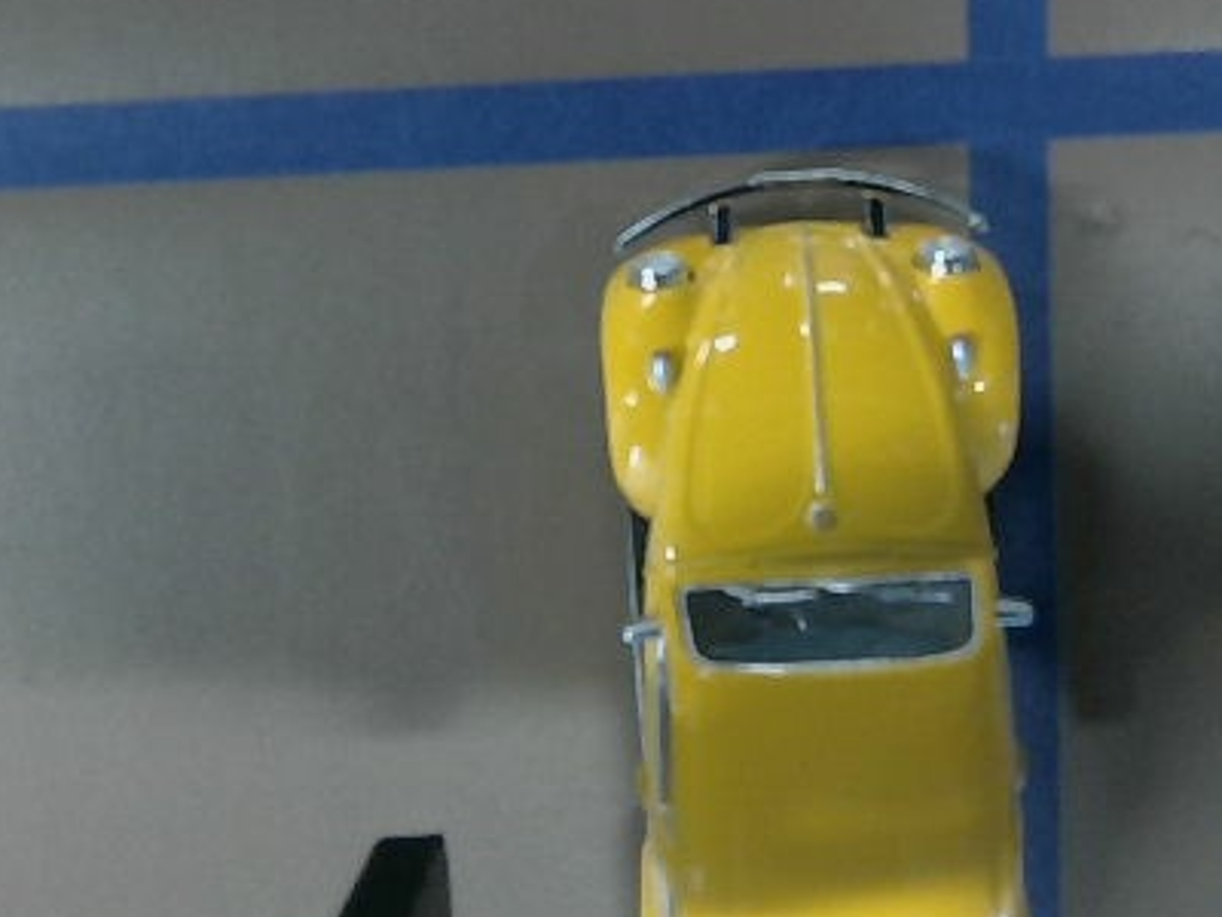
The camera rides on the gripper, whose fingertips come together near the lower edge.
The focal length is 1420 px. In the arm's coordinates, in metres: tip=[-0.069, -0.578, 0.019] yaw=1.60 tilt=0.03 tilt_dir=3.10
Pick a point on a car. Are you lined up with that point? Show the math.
Car: pixel (808, 325)
Going straight down, the gripper lands at: (832, 883)
Error right in the picture ≈ -0.001 m
Error up in the picture ≈ 0.063 m
Picture right, in the arm's axes = (cos(yaw), sin(yaw)) = (cos(1.60), sin(1.60)) = (-0.029, 1.000)
Picture up, in the arm's axes = (-sin(yaw), cos(yaw)) = (-1.000, -0.029)
Move = error right × picture right + error up × picture up = -0.001 × (-0.029, 1.000) + 0.063 × (-1.000, -0.029) = (-0.063, -0.003) m
Target = tip + move = (-0.069, -0.578) + (-0.063, -0.003) = (-0.132, -0.581) m
Length of the move = √((-0.063)² + (-0.003)²) = 0.063 m
Lined up (within 0.02 m)? 0.063 ≥ 0.02, so no
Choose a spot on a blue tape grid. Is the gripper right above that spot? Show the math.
Blue tape grid: pixel (1003, 102)
Going straight down, the gripper lands at: (832, 883)
Error right in the picture ≈ 0.025 m
Error up in the picture ≈ 0.089 m
Picture right, in the arm's axes = (cos(yaw), sin(yaw)) = (cos(1.60), sin(1.60)) = (-0.029, 1.000)
Picture up, in the arm's axes = (-sin(yaw), cos(yaw)) = (-1.000, -0.029)
Move = error right × picture right + error up × picture up = 0.025 × (-0.029, 1.000) + 0.089 × (-1.000, -0.029) = (-0.090, 0.022) m
Target = tip + move = (-0.069, -0.578) + (-0.090, 0.022) = (-0.159, -0.556) m
Length of the move = √((-0.090)² + 0.022²) = 0.093 m
Lined up (within 0.02 m)? 0.093 ≥ 0.02, so no
